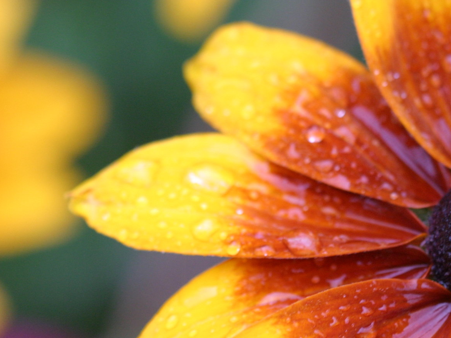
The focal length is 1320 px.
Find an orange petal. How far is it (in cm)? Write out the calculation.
Pixel: (233, 206)
Opposite edges: (80, 186), (424, 229)
Size in pixels = √((424 - 80)² + (229 - 186)²) = 347 px
Physical size ≈ 3.8 cm
Distance from the camera = focal length × physical size / size in pixels = 1320 × 3.8 / 347 = 14.5 cm
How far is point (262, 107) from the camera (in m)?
0.147
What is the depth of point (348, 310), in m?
0.138
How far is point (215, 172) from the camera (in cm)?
14.5
